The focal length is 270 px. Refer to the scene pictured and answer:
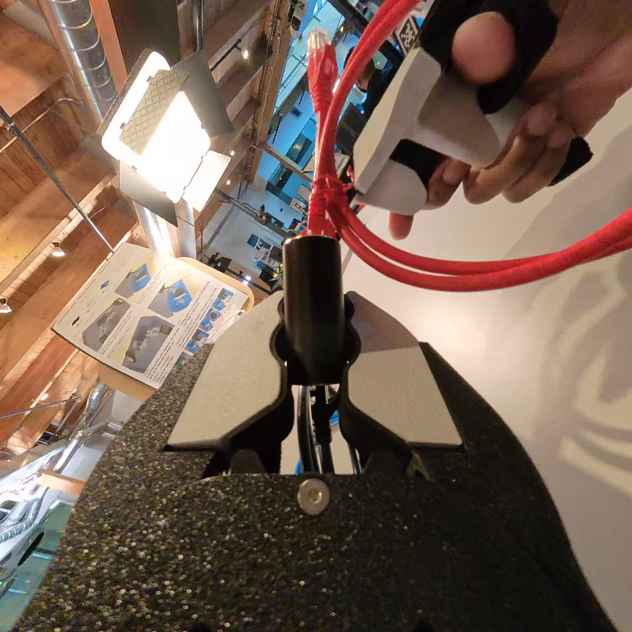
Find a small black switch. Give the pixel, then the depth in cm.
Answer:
(313, 294), 9.1 cm

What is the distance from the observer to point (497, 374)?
0.18 meters

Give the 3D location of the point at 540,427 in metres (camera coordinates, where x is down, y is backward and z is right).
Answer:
(0.061, -0.146, 0.123)

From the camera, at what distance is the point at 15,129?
5.876ft

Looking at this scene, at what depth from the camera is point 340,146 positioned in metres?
1.88

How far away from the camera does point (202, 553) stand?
43mm

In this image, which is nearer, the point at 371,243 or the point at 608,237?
the point at 608,237

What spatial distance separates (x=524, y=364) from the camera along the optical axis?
16.9 centimetres

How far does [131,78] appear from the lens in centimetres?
49.2

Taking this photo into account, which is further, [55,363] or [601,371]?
[55,363]

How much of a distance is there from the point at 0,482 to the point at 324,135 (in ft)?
19.63

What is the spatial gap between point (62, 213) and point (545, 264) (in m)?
4.11

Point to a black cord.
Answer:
(321, 431)

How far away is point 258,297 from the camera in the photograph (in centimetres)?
228.7

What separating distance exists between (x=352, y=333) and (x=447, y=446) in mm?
47

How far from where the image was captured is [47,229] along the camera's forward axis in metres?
2.80

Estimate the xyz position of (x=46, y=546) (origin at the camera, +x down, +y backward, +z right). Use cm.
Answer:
(401.5, -462.4, -470.4)

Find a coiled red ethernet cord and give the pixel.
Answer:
(427, 270)

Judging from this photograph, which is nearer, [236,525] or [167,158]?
[236,525]

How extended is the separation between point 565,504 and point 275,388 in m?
0.15
